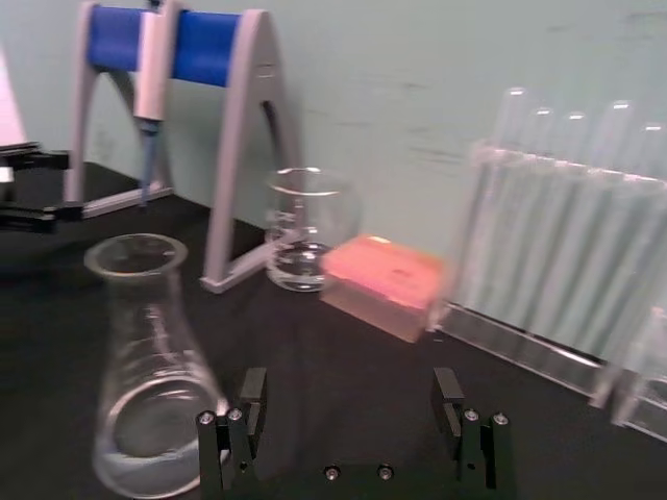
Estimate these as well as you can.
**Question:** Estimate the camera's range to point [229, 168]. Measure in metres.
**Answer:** About 0.406 metres

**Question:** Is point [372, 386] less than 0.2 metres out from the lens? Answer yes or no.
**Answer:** No

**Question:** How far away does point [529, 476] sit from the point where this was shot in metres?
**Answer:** About 0.277 metres

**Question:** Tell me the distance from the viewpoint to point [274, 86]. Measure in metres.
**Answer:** About 0.416 metres

